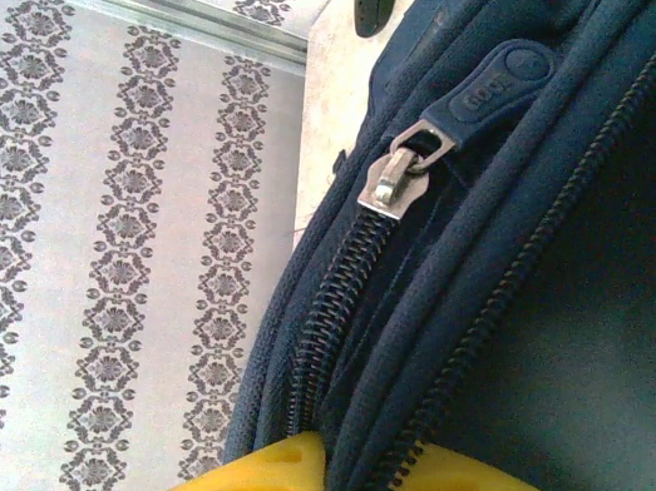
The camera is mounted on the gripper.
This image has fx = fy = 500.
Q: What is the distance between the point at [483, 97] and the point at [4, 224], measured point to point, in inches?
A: 24.8 in.
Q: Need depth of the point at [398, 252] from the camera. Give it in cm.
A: 8.5 cm.
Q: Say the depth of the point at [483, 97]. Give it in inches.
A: 3.3 in.
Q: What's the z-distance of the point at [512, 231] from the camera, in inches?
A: 2.8 in.
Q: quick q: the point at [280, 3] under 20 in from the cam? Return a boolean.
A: False
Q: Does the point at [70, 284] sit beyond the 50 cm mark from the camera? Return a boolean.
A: True
